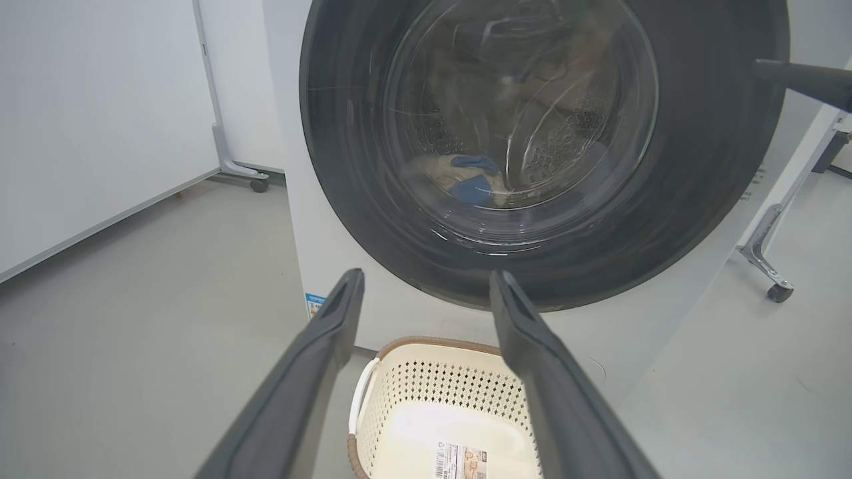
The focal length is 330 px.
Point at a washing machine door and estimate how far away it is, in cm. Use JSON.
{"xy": [698, 165], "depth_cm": 31.9}
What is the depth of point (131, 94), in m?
0.885
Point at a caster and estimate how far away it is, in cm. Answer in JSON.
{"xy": [775, 291], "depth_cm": 90.6}
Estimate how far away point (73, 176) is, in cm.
79.7
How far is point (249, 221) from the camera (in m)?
1.086
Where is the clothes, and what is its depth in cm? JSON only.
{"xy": [474, 183], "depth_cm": 52.9}
